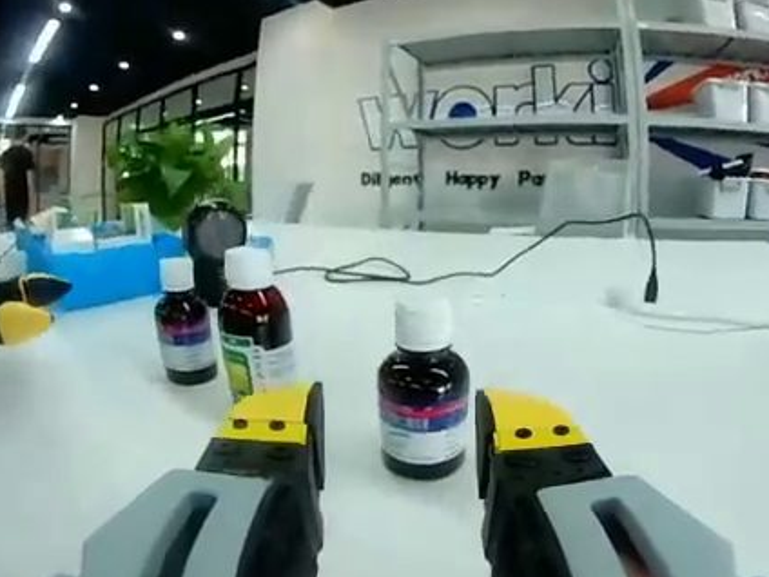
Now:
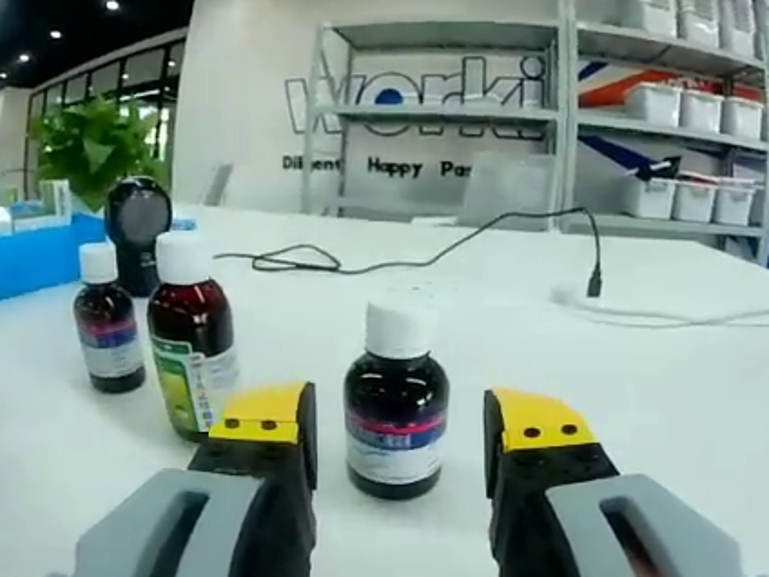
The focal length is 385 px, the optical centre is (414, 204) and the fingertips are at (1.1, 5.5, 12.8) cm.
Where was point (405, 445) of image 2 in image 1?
[425, 428]
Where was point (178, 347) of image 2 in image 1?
[242, 341]
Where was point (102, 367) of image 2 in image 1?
[177, 362]
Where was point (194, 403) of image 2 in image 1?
[254, 389]
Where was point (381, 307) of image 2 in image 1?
[408, 306]
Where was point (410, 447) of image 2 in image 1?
[430, 430]
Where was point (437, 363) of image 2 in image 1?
[458, 356]
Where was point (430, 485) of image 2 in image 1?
[453, 467]
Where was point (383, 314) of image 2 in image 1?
[408, 313]
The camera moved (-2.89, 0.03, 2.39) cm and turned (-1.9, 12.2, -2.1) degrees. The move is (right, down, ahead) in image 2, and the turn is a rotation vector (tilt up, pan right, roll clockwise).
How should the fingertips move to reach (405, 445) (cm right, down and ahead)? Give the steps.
Same point in image 1: (425, 428)
Lens distortion: large, but it has little effect on this depth
With the camera's turn undone = (425, 428) rotated by (1.9, -12.2, 2.1) degrees = (335, 414)
Parallax in x = 335 - 405 = -70 px
Pixels from centre = 335 - 414 = -79 px
Depth = (focal length · move right - pixels from centre · move ahead) / parallax = (385 · (-2.89) - (-79) · 2.39) / (-70) = (-1112.65 - (-188.81)) / (-70) = -923.84 / (-70) = 13.2 cm
Right of the camera ≈ -0.3 cm
Down from the camera ≈ 9.6 cm
Offset = (right, down, depth) - fingertips = (-0.3, 9.6, 13.2) - (1.1, 5.5, 12.8) = (-1.4, 4.1, 0.4) cm
Between the fingers? no
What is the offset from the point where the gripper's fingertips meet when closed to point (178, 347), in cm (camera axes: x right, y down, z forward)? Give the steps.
Same point in image 1: (242, 341)
Lens distortion: too large to triangulate
Estimated depth ≈ 15.1 cm
Right of the camera ≈ -11.4 cm
Down from the camera ≈ 6.9 cm
Offset = (right, down, depth) - fingertips = (-11.4, 6.9, 15.1) - (1.1, 5.5, 12.8) = (-12.5, 1.4, 2.3) cm
Between the fingers? no
